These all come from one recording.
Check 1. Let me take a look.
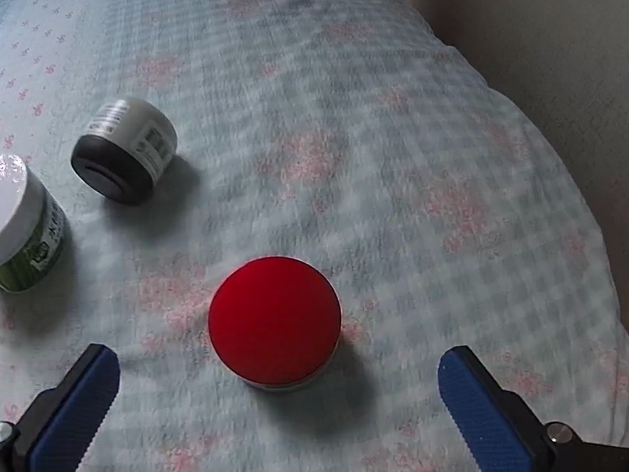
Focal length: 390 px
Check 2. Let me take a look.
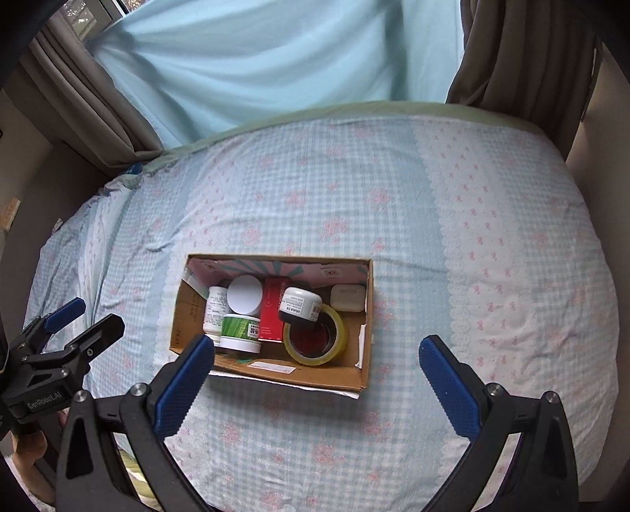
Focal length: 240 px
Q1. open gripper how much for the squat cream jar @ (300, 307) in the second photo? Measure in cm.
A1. 5.4 centimeters

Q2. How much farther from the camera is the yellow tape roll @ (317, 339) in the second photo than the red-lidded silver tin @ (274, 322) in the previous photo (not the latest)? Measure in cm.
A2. 19.9 centimeters

